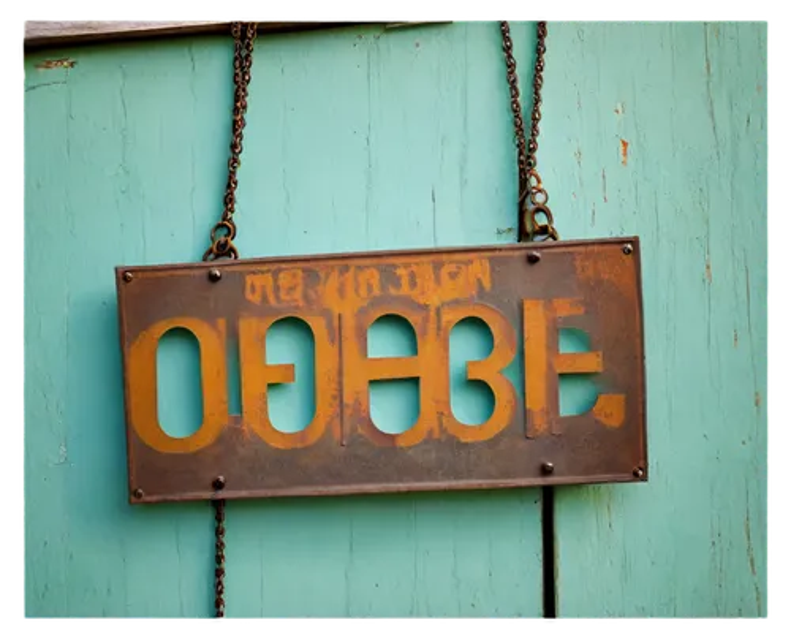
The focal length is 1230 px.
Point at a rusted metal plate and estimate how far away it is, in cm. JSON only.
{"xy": [348, 371], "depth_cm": 77.6}
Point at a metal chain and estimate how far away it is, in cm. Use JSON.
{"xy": [241, 84], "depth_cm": 79.6}
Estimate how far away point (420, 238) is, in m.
0.800
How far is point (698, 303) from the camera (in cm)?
79.9
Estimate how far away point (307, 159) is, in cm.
80.3
